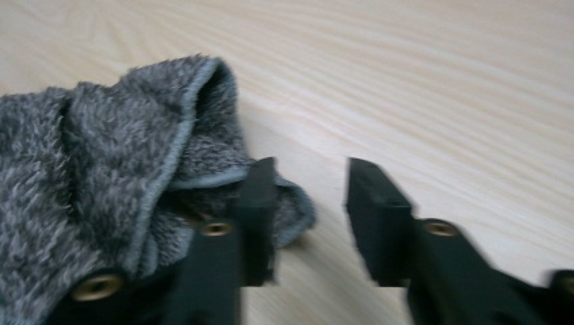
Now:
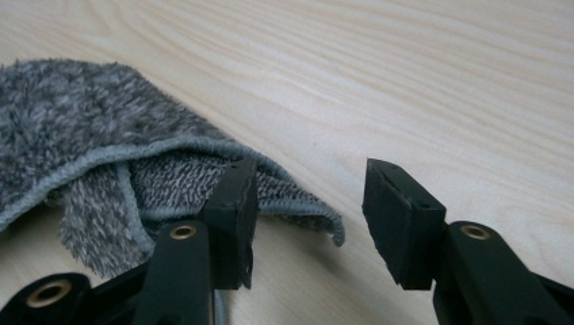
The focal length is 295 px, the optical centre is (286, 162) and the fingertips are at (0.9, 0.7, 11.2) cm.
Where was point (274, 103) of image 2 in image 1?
[294, 142]
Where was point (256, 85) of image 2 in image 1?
[278, 122]
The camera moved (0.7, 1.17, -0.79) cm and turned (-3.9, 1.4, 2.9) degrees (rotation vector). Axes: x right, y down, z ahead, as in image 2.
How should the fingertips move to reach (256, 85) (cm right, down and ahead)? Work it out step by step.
Same point in image 1: (278, 122)
Lens distortion: small
Without the rotation = (278, 122) rotated by (3.9, -1.4, -2.9) degrees = (268, 102)
Parallax in y = 102 - 85 = 17 px
Pixels from centre = 102 - 162 = -60 px
Depth = (focal length * move down - pixels from centre * move ahead) / parallax = (295 * 1.17 - (-60) * (-0.79)) / 17 = (345.15 - 47.4) / 17 = 297.75 / 17 = 17.5 cm
Right of the camera = (x - centre x) * depth / focal length = (256 - 286) * 17.5 / 295 = -1.8 cm
Down from the camera = (y - centre y) * depth / focal length = (85 - 162) * 17.5 / 295 = -4.6 cm
Offset = (right, down, depth) - fingertips = (-1.8, -4.6, 17.5) - (0.9, 0.7, 11.2) = (-2.7, -5.3, 6.3) cm
Between the fingers? no
